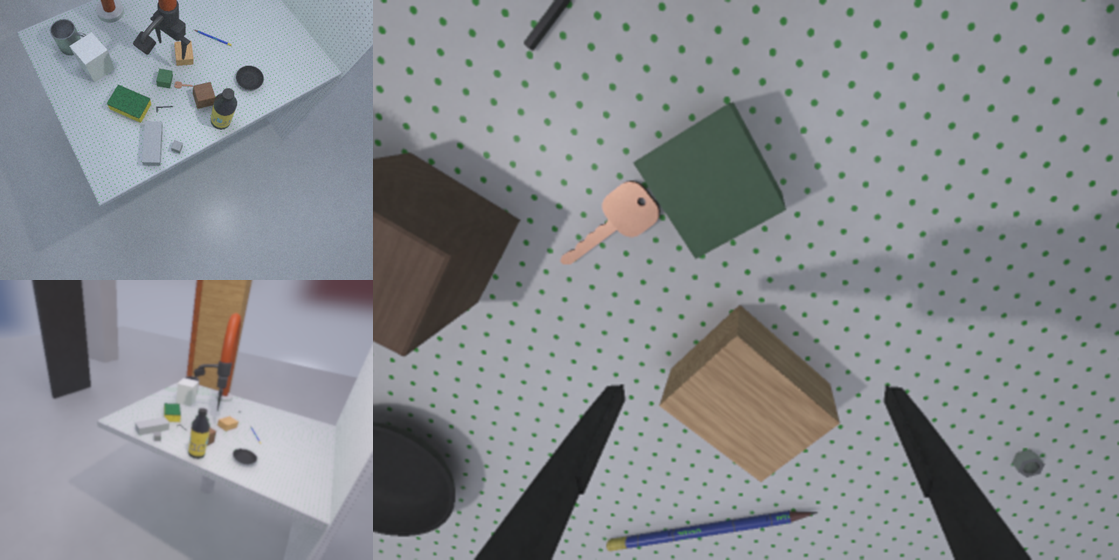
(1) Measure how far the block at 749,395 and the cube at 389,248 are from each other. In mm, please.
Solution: The distance is about 150 millimeters.
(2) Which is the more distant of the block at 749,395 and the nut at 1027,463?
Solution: The nut is deeper.
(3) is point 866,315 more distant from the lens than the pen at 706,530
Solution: No
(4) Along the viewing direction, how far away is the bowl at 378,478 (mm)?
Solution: Somewhere near 266 millimeters.
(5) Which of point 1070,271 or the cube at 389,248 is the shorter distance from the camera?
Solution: Going with the cube at 389,248.
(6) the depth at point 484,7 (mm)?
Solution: Approximately 173 millimeters.
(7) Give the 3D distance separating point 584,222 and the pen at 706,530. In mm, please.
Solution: I'd say 200 millimeters.
